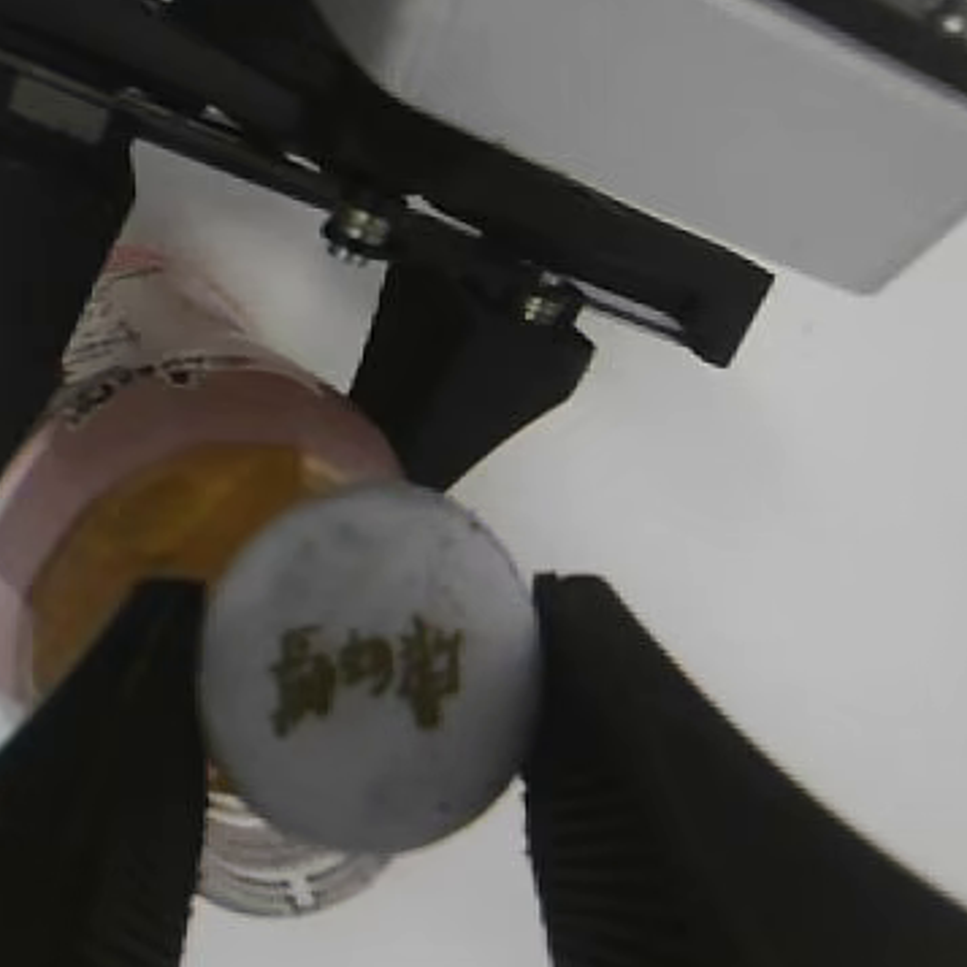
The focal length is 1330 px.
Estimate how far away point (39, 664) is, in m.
0.150
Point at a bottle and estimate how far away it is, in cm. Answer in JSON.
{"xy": [182, 434], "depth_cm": 15.8}
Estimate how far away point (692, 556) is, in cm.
39.2
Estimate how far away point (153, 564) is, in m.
0.148
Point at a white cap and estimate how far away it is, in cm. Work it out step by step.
Location: (369, 659)
Opposite edges: (371, 486), (371, 851)
Apparent size = 851 - 486 = 365 px
True size ~ 2.8 cm
Depth = focal length * true size / apparent size = 1330 * 2.8 / 365 = 10.2 cm
